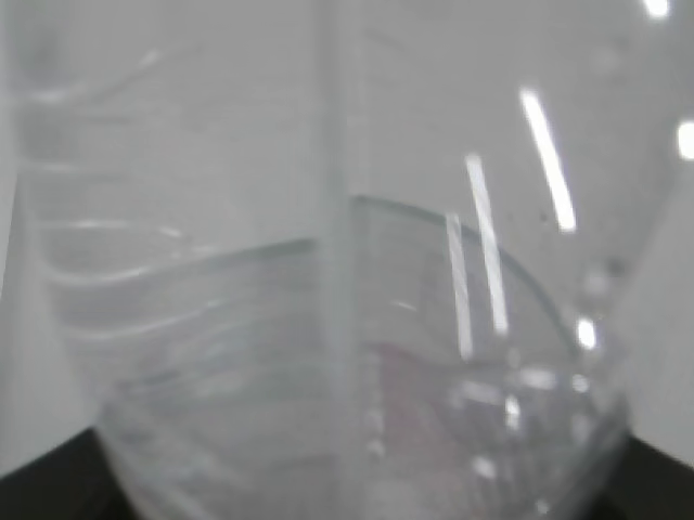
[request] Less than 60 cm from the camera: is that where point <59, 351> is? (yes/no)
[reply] yes
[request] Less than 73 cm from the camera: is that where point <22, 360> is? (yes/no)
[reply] yes
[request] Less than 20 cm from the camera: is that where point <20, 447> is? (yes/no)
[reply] no
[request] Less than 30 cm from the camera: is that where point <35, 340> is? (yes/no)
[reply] no
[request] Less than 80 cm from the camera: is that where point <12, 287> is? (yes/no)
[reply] yes
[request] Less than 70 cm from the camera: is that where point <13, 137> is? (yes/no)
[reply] yes
